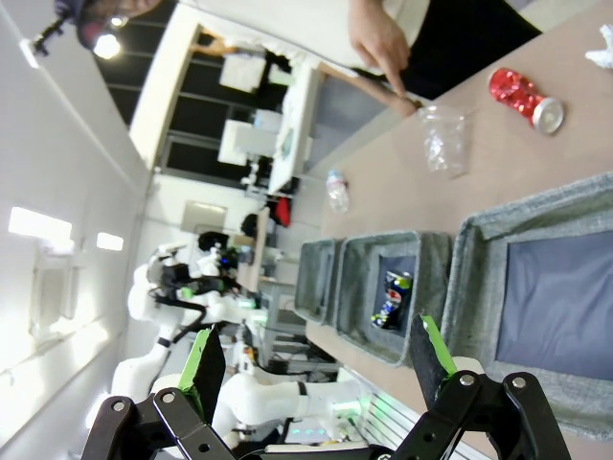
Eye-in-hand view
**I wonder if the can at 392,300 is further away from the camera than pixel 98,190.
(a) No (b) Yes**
a

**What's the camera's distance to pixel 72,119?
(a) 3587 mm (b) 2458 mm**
b

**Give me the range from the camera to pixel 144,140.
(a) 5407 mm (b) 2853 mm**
a

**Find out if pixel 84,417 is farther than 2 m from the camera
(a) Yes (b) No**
a

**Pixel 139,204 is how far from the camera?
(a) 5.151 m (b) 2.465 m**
a

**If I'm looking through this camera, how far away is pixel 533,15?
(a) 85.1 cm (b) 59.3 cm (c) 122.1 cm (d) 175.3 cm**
c

